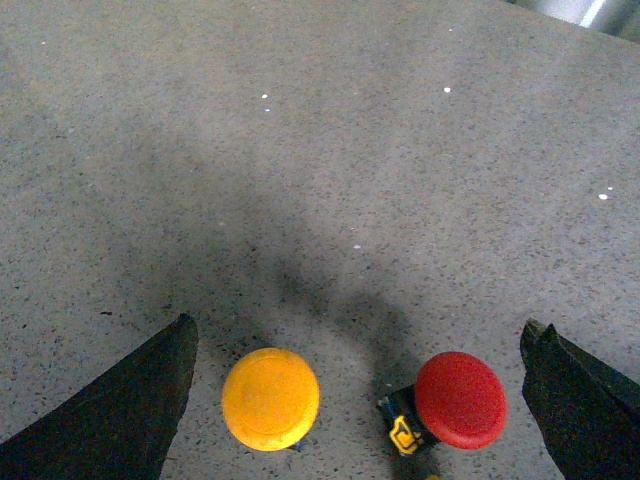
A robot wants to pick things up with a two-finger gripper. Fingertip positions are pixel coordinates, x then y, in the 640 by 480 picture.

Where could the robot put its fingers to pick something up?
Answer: [[402, 354], [481, 476]]

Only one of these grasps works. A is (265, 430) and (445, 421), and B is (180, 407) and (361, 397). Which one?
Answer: B

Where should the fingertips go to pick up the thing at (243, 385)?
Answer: [[202, 422], [339, 395]]

